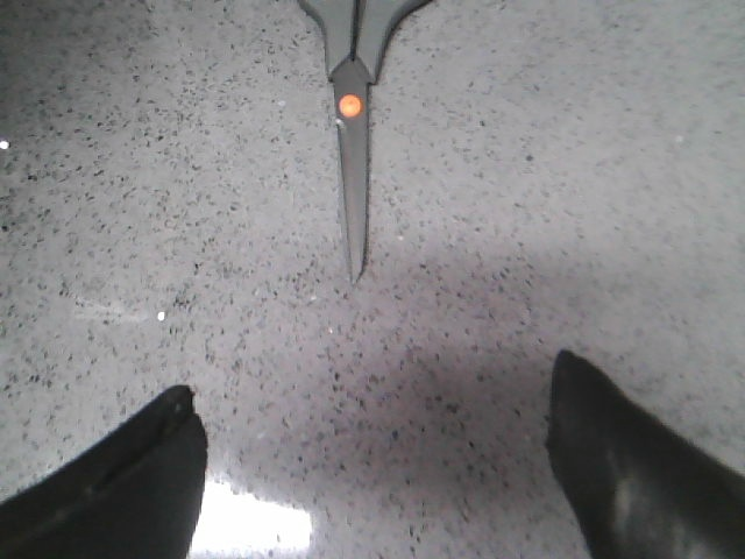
Question: Which horizontal and vertical shift centers the end effector on the scissors in centimeters? Roughly is fine. Spell it out.
Answer: one centimetre left, eight centimetres up

Question: What depth does the camera see the scissors at in centimeters? Roughly is fine. Spell it out.
Answer: twenty-seven centimetres

